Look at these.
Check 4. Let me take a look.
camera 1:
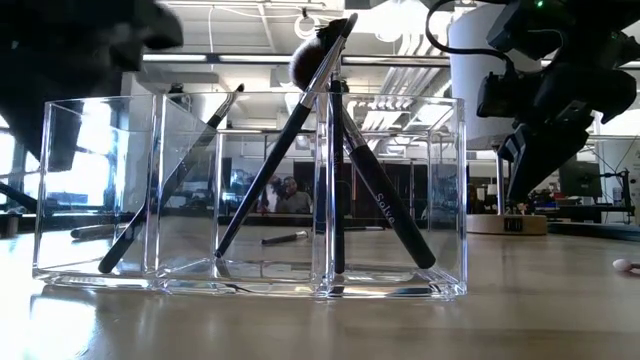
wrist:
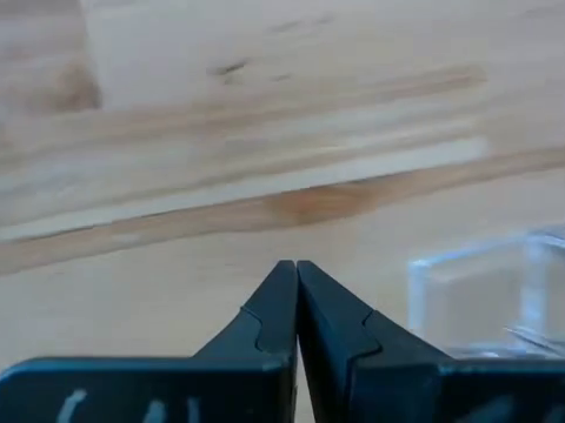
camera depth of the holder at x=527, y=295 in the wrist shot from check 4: 0.187 m
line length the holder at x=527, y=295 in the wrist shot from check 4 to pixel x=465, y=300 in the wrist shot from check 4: 0.032 m
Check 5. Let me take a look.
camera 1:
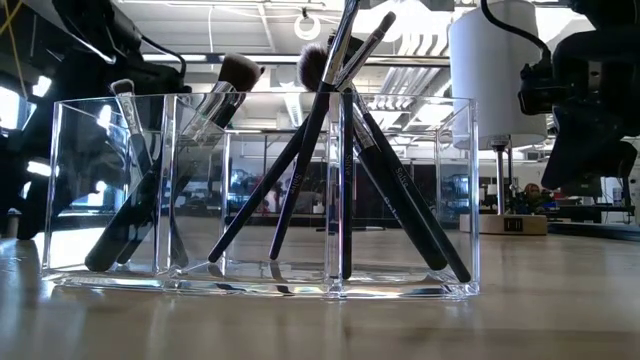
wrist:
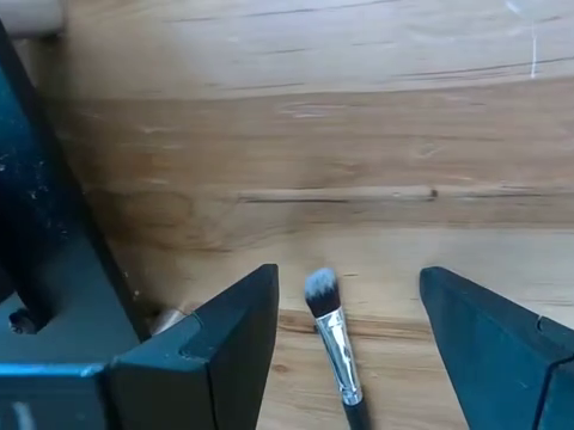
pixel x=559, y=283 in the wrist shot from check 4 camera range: 0.188 m
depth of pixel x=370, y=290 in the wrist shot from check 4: 0.176 m
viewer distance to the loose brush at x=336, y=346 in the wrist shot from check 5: 0.116 m
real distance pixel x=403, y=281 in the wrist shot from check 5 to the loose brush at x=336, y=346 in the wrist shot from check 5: 0.031 m
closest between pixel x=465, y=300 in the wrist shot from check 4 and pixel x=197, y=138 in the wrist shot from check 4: pixel x=197, y=138 in the wrist shot from check 4
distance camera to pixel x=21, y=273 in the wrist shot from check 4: 0.153 m
